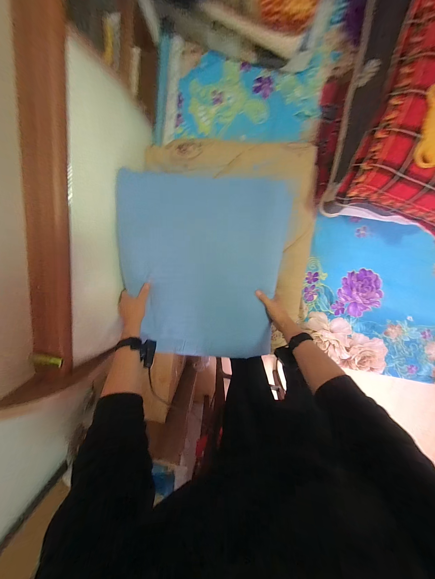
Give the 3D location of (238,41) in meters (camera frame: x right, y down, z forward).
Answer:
(0.061, -0.719, 0.589)

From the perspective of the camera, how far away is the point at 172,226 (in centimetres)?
56.9

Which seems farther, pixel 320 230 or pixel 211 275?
pixel 320 230

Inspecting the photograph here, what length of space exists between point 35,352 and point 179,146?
2.226 feet

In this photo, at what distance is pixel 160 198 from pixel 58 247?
0.266 metres

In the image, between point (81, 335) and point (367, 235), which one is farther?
point (367, 235)

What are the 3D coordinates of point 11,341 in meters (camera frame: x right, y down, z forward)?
(-0.466, 0.118, 0.461)

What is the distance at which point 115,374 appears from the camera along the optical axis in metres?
0.432

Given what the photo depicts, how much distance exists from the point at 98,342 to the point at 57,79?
60.0cm

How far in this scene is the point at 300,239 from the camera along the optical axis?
2.136ft

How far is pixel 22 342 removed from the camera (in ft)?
1.597

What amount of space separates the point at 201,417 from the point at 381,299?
1199mm

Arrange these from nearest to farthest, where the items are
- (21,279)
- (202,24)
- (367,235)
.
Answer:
(21,279) < (202,24) < (367,235)

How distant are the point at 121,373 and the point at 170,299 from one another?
0.246 m

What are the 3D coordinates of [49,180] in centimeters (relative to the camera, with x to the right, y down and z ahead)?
(-35.4, -23.0, 42.8)

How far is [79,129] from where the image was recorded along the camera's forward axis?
0.446 m

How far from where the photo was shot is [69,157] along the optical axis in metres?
0.441

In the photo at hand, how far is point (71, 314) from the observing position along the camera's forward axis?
52.7 centimetres

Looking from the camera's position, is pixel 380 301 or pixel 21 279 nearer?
pixel 21 279

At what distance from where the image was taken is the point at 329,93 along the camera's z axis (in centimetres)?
62.4

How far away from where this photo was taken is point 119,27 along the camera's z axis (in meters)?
0.502

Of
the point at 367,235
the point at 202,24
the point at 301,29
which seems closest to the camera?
the point at 301,29

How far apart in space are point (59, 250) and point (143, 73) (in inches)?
26.96
